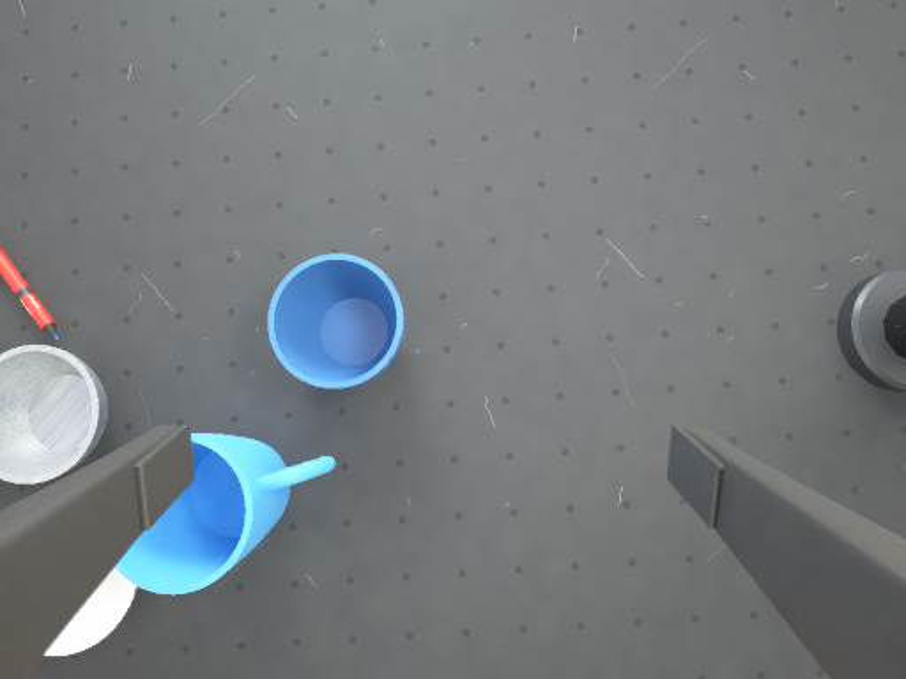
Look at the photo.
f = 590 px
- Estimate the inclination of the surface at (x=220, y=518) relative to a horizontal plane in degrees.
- 0 deg.
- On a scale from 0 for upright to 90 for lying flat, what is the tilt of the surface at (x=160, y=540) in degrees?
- 5 deg.
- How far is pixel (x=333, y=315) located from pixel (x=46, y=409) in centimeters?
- 22.4 centimeters.
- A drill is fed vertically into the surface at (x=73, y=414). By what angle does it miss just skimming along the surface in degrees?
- 90 deg.
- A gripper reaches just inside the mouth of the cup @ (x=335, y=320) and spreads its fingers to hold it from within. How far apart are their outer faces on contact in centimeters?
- 8.0 centimeters.
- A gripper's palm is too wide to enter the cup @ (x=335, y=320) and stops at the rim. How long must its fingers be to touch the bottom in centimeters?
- 6.2 centimeters.
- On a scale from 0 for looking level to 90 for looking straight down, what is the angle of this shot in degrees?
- 84 deg.
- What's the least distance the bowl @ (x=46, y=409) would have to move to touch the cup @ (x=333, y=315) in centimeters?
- 13.2 centimeters.
